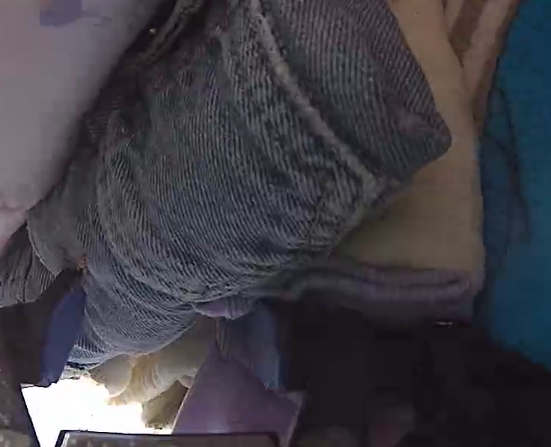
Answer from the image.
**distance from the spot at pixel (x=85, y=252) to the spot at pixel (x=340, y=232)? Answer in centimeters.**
4.6cm

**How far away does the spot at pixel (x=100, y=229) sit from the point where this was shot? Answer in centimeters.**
9.0cm

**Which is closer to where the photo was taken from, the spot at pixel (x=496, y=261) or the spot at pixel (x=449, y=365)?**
the spot at pixel (x=449, y=365)

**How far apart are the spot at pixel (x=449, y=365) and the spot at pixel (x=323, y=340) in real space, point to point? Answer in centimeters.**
2.0cm

